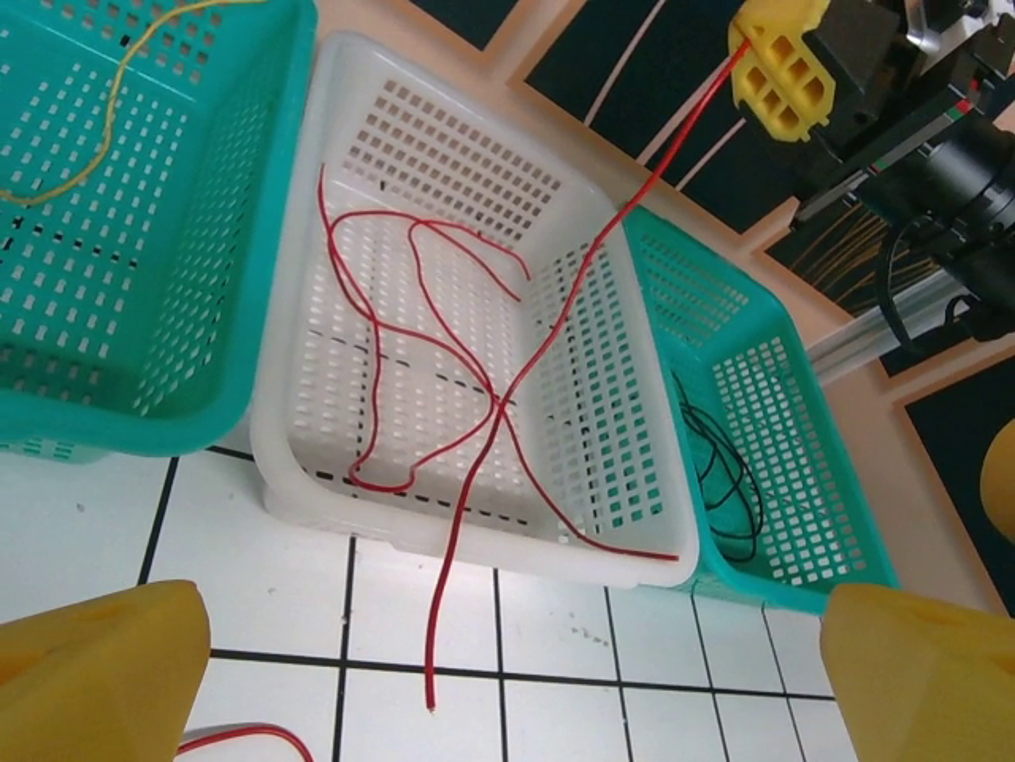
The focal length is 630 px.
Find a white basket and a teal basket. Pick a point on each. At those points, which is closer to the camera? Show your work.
White basket: pixel (403, 143), depth ≈ 47.4 cm
Teal basket: pixel (727, 342), depth ≈ 70.1 cm
Depths: 47.4 < 70.1
Closer: white basket
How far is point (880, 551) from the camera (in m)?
0.527
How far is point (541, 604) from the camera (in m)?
0.413
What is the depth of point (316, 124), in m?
0.345
